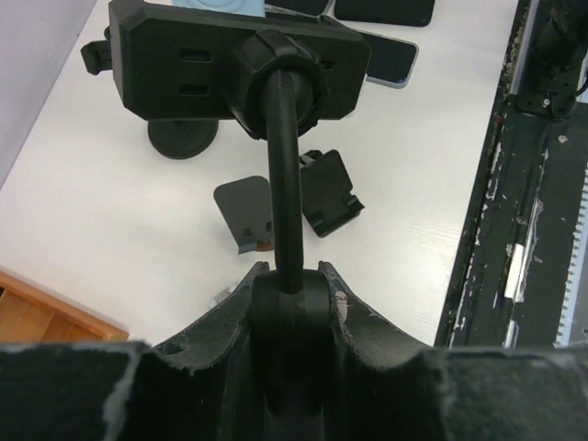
- how long the stand stem in real life
[1] 0.029 m
[2] 0.060 m
- 2
- From where the camera stands, is the phone at [393, 52] or the stand stem closer?
[1] the phone
[2] the stand stem
- 2
